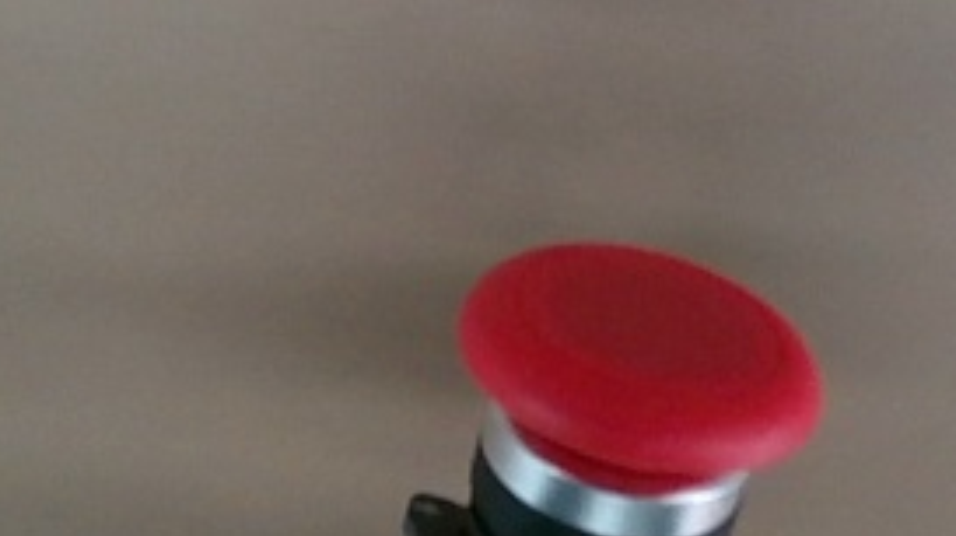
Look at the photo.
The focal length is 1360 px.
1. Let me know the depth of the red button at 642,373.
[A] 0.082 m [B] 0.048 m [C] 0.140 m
[C] 0.140 m
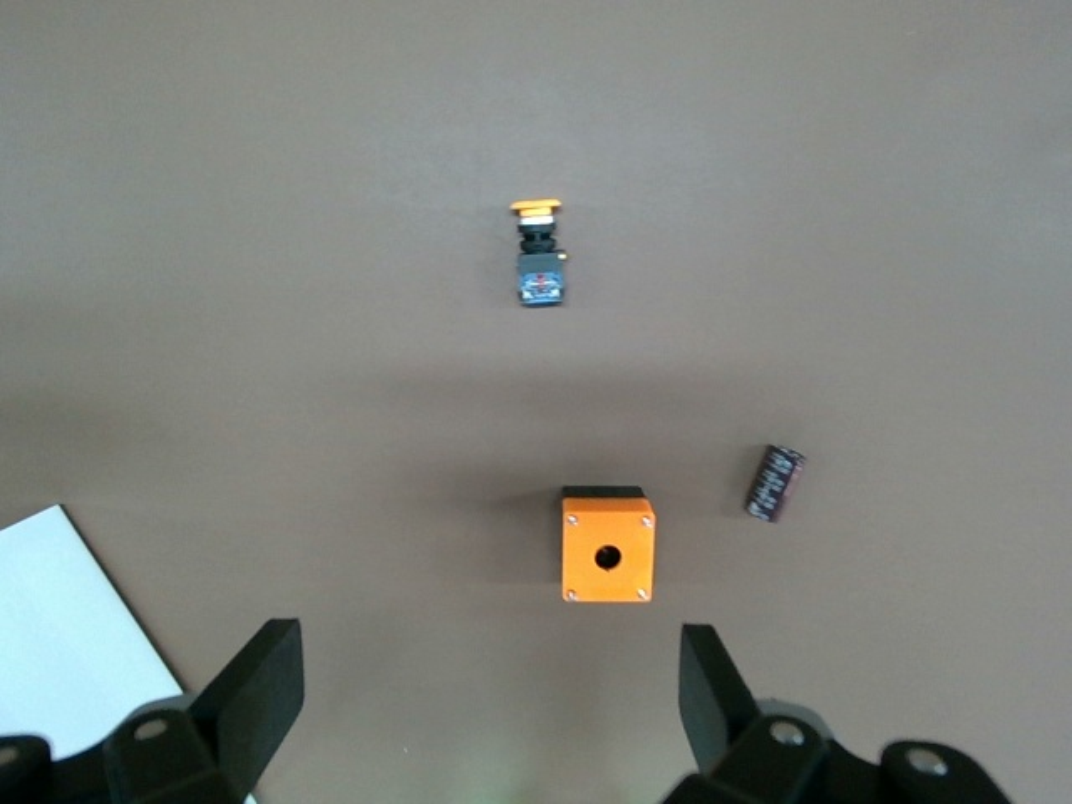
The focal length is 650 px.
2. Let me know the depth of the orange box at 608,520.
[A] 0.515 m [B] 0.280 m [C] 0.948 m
[A] 0.515 m
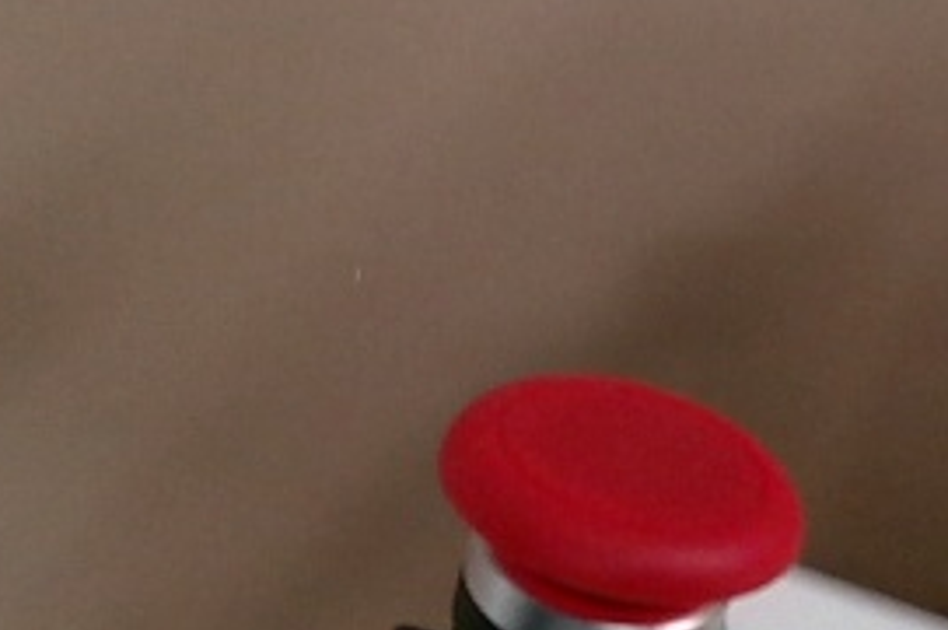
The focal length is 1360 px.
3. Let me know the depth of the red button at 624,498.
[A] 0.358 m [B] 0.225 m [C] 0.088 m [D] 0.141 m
[D] 0.141 m
